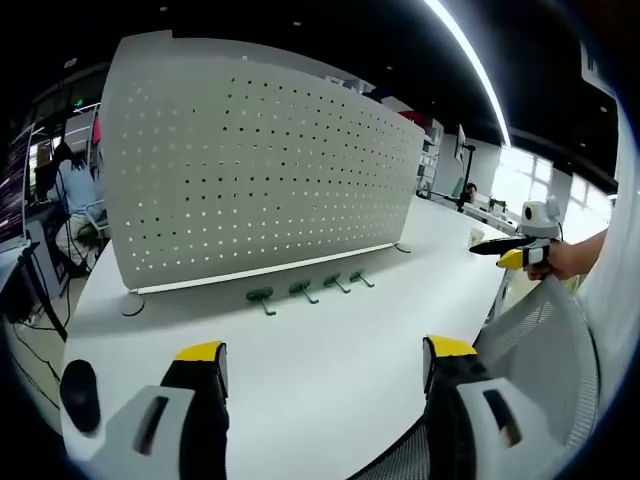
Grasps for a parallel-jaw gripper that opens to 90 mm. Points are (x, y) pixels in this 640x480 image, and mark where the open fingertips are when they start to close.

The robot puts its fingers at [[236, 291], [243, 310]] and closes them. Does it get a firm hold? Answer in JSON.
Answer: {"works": false, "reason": "misses"}

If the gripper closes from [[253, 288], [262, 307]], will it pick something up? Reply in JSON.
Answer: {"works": true}

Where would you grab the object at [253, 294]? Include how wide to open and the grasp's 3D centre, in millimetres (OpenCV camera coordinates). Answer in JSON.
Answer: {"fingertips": [[240, 299], [278, 295]], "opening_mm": 65, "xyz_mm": [-103, 85, 325]}

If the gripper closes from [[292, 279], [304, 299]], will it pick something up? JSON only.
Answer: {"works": true}

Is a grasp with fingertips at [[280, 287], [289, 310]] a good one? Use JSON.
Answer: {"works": false, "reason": "misses"}

